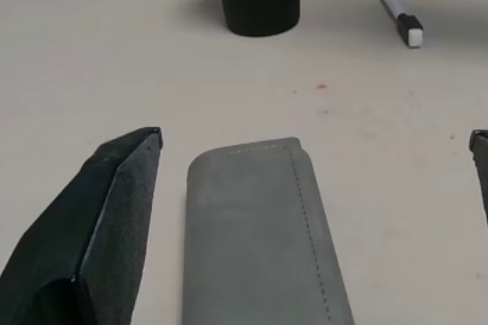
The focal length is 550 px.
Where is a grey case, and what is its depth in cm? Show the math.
Location: (261, 275)
Edges: (184, 253), (336, 259)
Apparent size = sqrt((336 - 184)^2 + (259 - 253)^2) = 152 px
Real size: about 5.7 cm
Depth = focal length * real size / apparent size = 550 * 5.7 / 152 = 20.6 cm
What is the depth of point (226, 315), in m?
0.179
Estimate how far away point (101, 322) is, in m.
0.080
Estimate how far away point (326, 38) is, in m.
0.406
